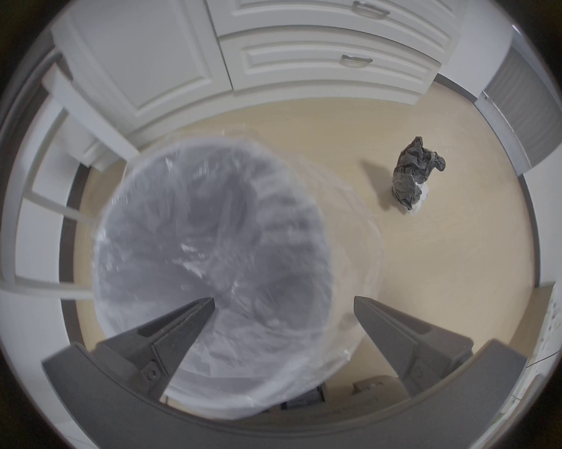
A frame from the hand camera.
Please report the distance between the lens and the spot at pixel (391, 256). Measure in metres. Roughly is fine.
0.31 m.
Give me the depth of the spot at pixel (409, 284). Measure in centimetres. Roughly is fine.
29 cm.
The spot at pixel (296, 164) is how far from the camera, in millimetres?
379 mm.
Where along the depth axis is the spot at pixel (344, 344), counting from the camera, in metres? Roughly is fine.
0.26 m.
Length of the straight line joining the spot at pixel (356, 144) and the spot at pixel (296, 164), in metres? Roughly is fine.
0.20 m.
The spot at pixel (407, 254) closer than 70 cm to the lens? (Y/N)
Y.
